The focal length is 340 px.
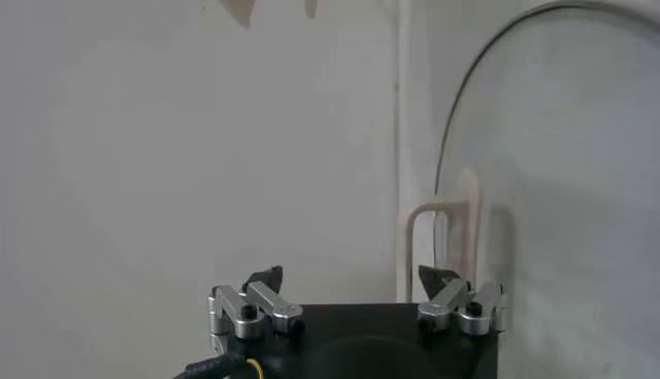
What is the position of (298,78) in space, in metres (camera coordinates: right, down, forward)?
(-0.058, -0.189, 0.562)

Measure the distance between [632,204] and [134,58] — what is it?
649 millimetres

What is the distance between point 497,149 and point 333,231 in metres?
0.401

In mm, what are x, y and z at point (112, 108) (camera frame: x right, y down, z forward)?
(-370, -141, 563)

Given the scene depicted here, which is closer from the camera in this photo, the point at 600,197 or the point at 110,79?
the point at 600,197

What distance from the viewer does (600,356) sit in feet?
0.464

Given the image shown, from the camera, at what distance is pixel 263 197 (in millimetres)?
589

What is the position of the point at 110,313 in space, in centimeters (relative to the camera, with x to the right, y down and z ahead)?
(-40.7, 22.1, 61.3)

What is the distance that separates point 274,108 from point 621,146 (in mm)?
501

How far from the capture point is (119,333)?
24.40 inches

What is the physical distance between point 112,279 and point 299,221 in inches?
13.99

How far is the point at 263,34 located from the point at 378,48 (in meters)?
0.191

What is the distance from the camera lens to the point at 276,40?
553 millimetres

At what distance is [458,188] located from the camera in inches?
11.56

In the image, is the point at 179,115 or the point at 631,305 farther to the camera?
the point at 179,115

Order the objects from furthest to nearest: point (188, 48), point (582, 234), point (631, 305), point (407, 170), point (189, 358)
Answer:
point (189, 358)
point (188, 48)
point (407, 170)
point (582, 234)
point (631, 305)

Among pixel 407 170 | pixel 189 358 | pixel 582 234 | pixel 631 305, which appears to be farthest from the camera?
pixel 189 358

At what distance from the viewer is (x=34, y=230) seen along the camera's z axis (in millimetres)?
594

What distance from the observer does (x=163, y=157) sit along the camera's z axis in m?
0.577

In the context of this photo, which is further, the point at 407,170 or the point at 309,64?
the point at 309,64

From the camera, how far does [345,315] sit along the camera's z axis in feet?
0.541

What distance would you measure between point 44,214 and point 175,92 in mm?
323

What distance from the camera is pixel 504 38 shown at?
210 mm
